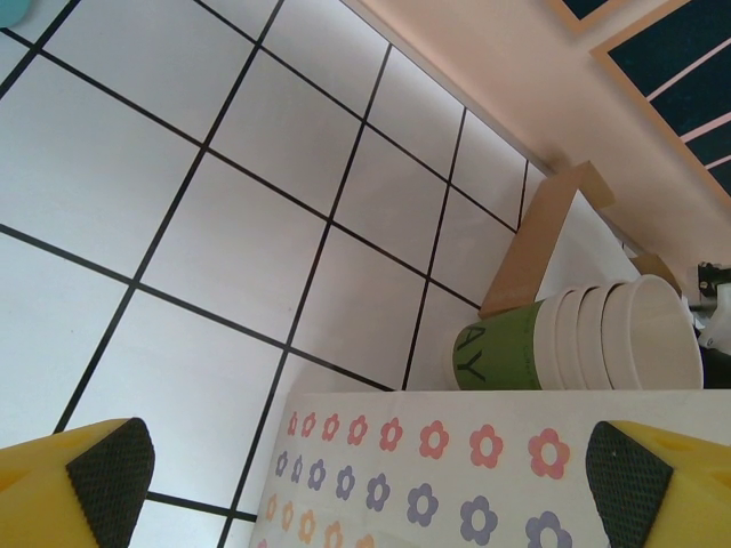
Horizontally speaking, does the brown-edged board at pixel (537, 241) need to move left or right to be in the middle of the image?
left

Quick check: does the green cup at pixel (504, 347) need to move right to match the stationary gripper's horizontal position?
no

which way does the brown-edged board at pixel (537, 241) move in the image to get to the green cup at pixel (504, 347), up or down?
down

